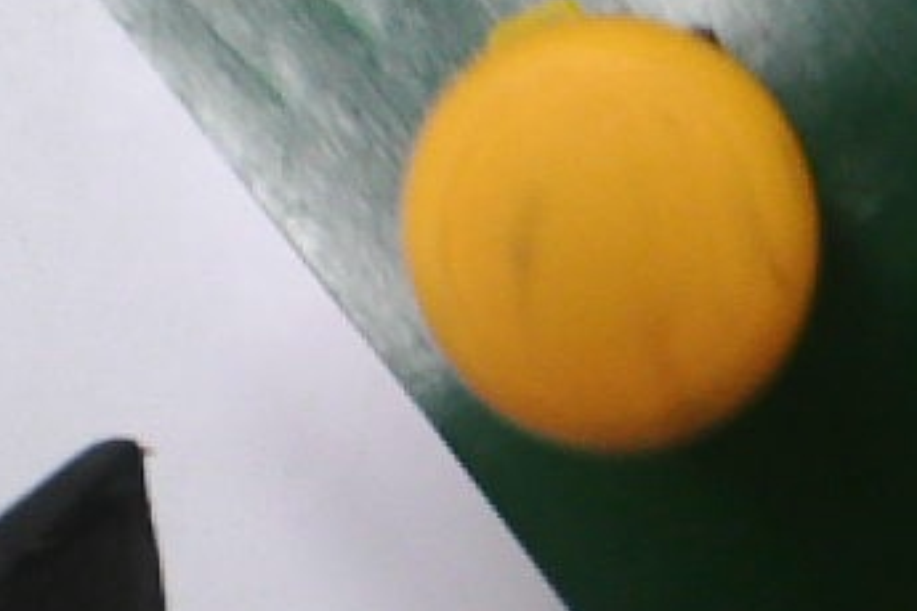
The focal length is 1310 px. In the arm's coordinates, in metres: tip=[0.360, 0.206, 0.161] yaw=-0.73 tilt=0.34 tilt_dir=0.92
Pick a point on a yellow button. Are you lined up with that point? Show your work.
Yellow button: at (612, 224)
Going straight down, the gripper lands at: (619, 374)
Offset right in the image ≈ 0.002 m
Offset up in the image ≈ 0.028 m
Image right, in the arm's axes = (cos(yaw), sin(yaw)) = (cos(-0.73), sin(-0.73)) = (0.745, -0.667)
Image up, in the arm's axes = (-sin(yaw), cos(yaw)) = (0.667, 0.745)
Move = offset right × image right + offset up × image up = 0.002 × (0.745, -0.667) + 0.028 × (0.667, 0.745) = (0.020, 0.020) m
Goal = tip + move = (0.360, 0.206) + (0.020, 0.020) = (0.380, 0.226) m
Length of the move = √(0.020² + 0.020²) = 0.028 m
Lined up (within 0.02 m)? 0.028 ≥ 0.02, so no
